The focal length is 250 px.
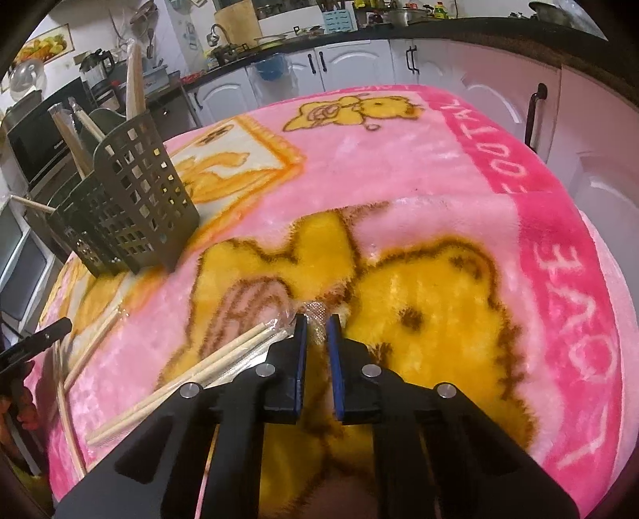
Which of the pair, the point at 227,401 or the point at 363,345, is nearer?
the point at 227,401

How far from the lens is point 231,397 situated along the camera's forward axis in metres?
0.065

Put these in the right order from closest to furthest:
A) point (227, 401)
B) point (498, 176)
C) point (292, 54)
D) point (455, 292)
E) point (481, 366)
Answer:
point (227, 401)
point (481, 366)
point (455, 292)
point (498, 176)
point (292, 54)

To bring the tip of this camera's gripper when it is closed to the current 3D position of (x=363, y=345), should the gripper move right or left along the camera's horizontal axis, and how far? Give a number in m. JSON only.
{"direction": "right", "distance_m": 0.018}

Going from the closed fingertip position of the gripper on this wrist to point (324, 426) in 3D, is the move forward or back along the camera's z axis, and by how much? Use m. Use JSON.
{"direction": "back", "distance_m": 0.038}

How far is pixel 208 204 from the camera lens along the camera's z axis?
233mm

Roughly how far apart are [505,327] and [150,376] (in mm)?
214

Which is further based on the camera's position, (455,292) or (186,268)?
(186,268)

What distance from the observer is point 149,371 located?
125mm

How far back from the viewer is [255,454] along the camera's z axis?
47 mm

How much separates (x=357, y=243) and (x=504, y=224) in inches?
3.92

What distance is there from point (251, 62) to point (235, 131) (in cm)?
111.0

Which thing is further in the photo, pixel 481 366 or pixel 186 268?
pixel 186 268

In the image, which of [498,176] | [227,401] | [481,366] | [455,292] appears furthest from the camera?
[498,176]

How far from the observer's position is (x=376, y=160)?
8.35 inches

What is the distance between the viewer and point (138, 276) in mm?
190

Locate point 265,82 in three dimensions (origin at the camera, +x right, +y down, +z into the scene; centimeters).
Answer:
(-29.8, -104.3, 111.9)

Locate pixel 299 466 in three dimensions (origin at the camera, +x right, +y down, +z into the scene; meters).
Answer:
(-0.008, 0.090, 0.080)

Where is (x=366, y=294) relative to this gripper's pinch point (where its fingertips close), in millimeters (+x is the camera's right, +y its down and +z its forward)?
(25, -19, 1)

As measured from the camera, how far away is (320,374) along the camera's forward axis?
108 mm

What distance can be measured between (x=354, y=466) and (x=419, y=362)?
5.6 cm

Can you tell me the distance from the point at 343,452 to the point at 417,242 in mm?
120

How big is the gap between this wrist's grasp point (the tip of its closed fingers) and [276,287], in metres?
0.038

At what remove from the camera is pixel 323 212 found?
163 mm

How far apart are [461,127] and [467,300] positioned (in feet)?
0.800

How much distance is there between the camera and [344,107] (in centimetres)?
34.3

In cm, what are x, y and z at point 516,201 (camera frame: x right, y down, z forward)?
(13.9, -4.3, 12.4)
